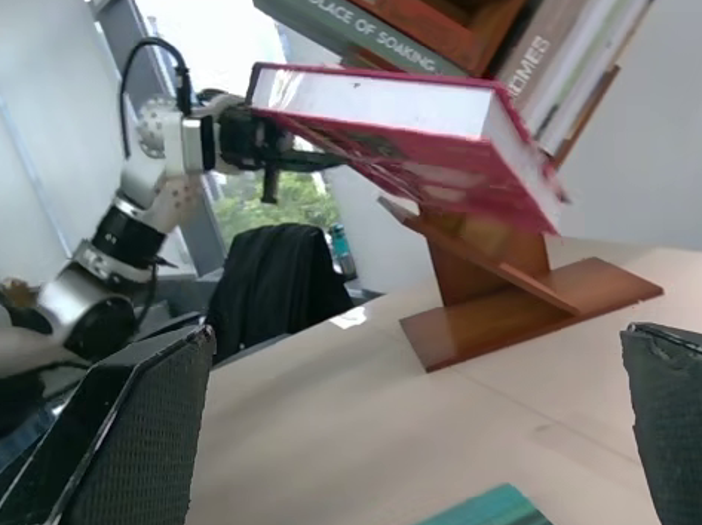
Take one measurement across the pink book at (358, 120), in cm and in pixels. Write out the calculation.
Real span ≈ 24.2 cm
Endpoints: (249, 95), (549, 164)
Apparent span = √((549 - 249)² + (164 - 95)²) = 308 px
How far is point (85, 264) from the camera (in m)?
0.548
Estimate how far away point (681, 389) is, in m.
0.082
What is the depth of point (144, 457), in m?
0.072
